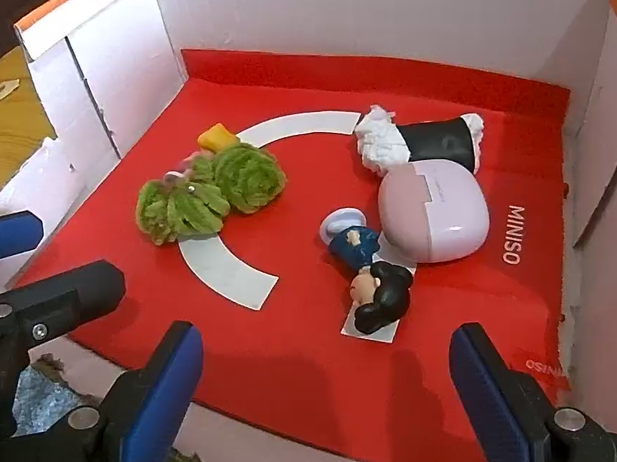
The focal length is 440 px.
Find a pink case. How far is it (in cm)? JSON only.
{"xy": [432, 203], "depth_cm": 17.3}
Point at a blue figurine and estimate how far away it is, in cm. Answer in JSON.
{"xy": [380, 287], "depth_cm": 15.5}
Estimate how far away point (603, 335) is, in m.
0.12
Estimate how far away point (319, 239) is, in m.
0.20
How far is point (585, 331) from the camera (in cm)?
14.1
